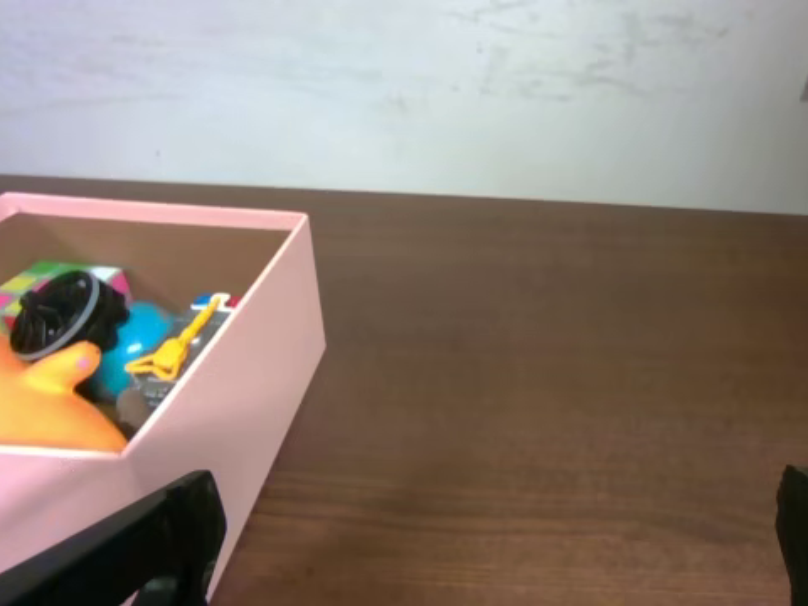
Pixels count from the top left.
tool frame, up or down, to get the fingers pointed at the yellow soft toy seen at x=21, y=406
down

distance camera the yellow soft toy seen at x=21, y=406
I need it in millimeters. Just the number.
238

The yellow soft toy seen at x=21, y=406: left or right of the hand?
left

